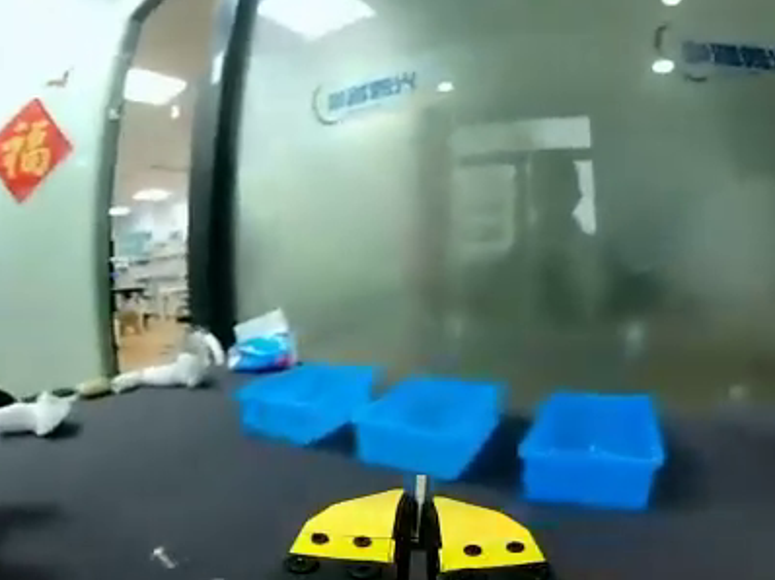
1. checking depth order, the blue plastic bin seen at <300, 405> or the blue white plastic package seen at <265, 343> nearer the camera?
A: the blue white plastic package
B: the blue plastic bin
B
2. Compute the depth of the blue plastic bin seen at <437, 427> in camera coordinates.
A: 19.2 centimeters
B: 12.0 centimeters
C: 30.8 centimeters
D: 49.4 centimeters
D
